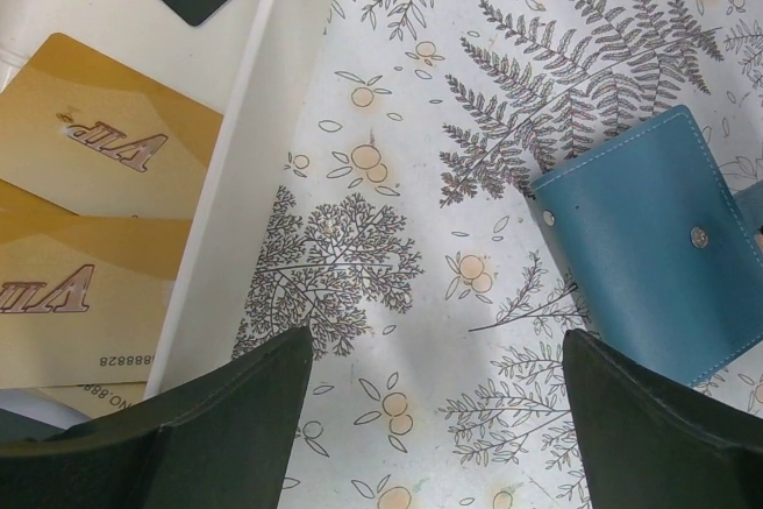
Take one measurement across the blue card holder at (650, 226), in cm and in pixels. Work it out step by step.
Real size ~ 10.1 cm
Edge pixels: (637, 127), (752, 346)
Apparent size = sqrt((752 - 637)**2 + (346 - 127)**2) = 247 px
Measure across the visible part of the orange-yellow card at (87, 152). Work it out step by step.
Real size ~ 5.3 cm
Edge pixels: (61, 205), (130, 69)
Apparent size = sqrt((130 - 61)**2 + (205 - 69)**2) = 153 px
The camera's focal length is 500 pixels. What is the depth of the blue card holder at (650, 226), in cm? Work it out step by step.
Distance = focal length * real size / apparent size = 500 * 10.1 / 247 = 20.4 cm
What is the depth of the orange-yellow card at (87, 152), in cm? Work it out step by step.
Distance = focal length * real size / apparent size = 500 * 5.3 / 153 = 17.3 cm
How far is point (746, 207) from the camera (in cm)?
21.0
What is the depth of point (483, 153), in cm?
20.6
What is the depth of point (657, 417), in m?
0.085
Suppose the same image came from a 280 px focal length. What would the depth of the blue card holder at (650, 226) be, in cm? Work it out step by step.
Distance = focal length * real size / apparent size = 280 * 10.1 / 247 = 11.4 cm
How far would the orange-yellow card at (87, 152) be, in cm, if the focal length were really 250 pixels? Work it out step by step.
Distance = focal length * real size / apparent size = 250 * 5.3 / 153 = 8.7 cm
